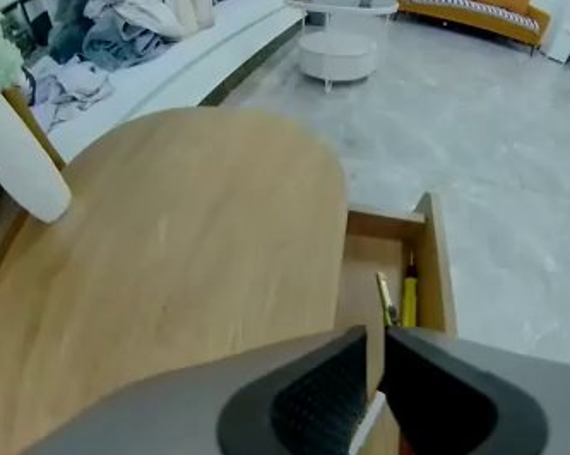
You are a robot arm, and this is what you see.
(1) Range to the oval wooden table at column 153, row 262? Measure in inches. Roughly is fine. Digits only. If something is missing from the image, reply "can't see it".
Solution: 12
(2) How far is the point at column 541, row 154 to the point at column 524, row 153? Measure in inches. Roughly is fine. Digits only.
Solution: 5
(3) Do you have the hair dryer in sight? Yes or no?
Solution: no
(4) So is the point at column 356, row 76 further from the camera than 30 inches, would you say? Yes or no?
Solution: yes
